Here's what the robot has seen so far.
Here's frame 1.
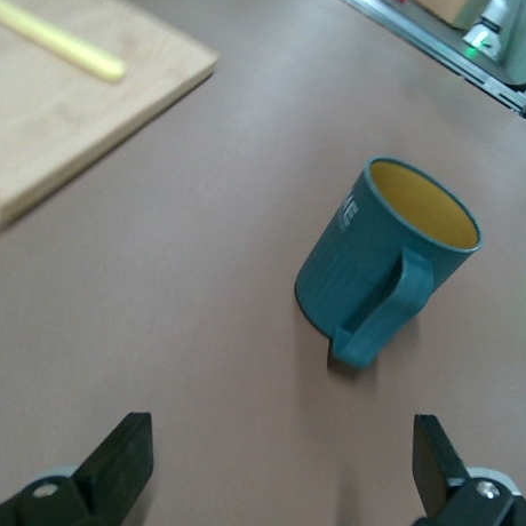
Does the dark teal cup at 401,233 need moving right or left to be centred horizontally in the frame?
Left
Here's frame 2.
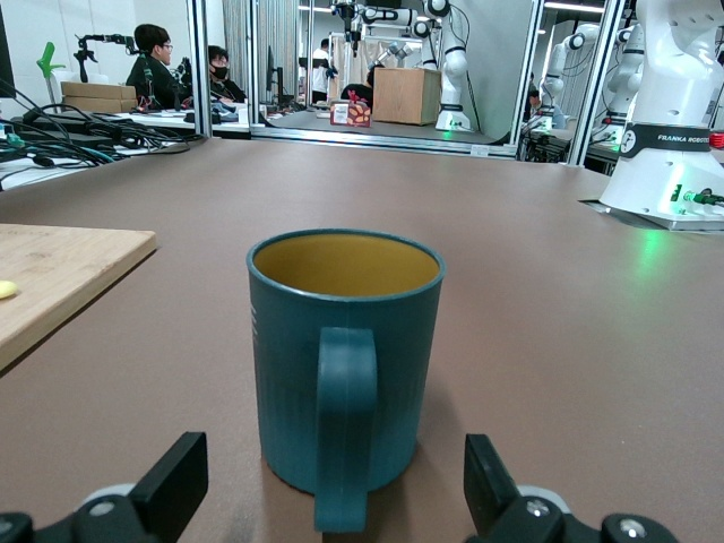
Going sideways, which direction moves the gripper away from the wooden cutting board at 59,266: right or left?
Right
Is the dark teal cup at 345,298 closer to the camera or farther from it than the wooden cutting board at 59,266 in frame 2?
Closer
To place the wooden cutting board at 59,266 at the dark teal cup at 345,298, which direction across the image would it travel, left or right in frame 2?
Right
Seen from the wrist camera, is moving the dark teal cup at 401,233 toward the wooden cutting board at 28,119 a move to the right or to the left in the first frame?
Left
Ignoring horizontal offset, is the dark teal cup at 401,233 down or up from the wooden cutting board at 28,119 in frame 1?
Down
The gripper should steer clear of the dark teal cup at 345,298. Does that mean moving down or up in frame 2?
Down
